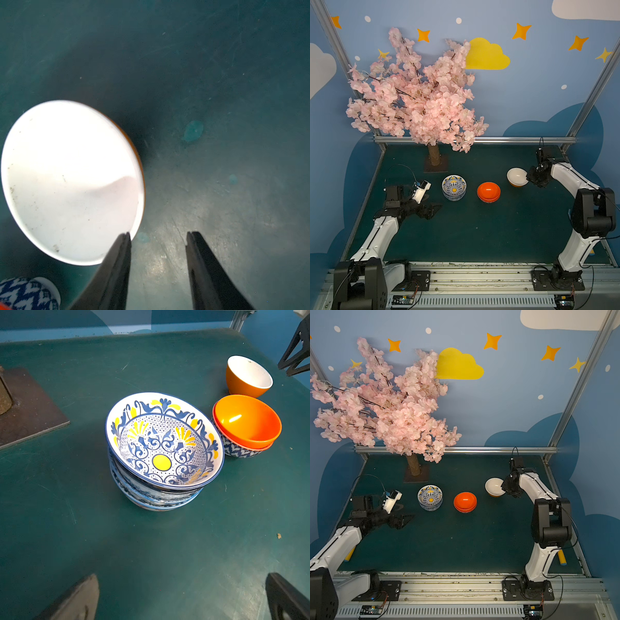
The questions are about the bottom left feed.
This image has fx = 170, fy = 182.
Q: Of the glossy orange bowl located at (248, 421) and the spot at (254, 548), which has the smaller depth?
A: spot at (254, 548)
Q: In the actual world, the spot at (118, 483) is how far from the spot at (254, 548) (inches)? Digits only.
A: 7.8
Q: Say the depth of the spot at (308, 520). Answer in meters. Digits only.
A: 0.251
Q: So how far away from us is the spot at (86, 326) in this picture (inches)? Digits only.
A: 16.4
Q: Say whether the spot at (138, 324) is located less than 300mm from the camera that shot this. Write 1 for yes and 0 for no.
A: 0
